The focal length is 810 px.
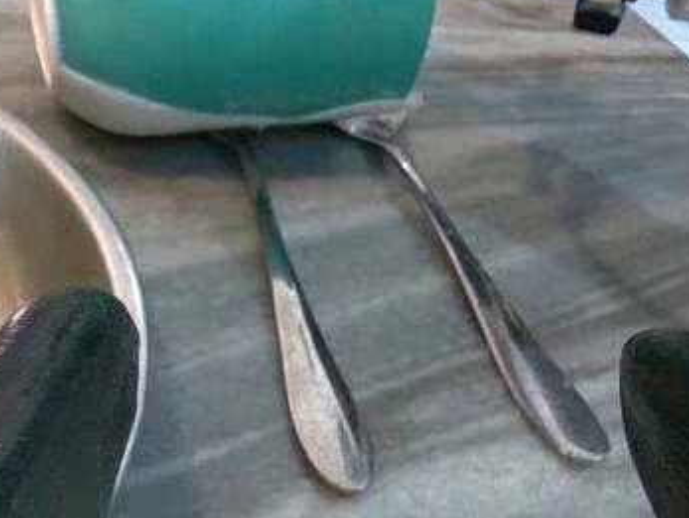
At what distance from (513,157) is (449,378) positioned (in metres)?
0.12

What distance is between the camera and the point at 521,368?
210 mm

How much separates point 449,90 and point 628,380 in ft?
0.78

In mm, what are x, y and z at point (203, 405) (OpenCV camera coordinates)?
(-31, 32, 172)

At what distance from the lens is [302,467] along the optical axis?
0.17 metres

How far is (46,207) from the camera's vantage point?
16.7cm

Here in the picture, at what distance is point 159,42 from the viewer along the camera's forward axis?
0.19 m

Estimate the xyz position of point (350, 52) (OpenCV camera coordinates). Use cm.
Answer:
(0.1, -5.3, 20.9)

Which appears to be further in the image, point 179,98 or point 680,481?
point 179,98

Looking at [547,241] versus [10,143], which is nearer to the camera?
[10,143]

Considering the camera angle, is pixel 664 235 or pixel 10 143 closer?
pixel 10 143

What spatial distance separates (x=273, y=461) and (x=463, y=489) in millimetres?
44

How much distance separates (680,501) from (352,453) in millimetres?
95

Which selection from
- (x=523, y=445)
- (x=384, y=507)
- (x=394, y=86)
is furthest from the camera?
(x=394, y=86)

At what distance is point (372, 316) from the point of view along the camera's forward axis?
21.1 cm

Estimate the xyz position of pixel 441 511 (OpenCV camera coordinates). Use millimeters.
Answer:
(21, 55, 172)

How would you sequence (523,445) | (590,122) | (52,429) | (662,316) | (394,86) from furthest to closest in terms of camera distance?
(590,122) > (662,316) > (394,86) > (523,445) > (52,429)

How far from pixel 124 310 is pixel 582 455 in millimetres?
137

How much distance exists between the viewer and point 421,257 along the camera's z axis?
236 millimetres

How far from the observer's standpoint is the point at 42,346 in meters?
0.08

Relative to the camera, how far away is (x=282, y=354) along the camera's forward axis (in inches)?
7.37

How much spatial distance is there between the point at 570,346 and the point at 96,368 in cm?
17.1

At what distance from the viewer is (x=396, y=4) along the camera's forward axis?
208mm
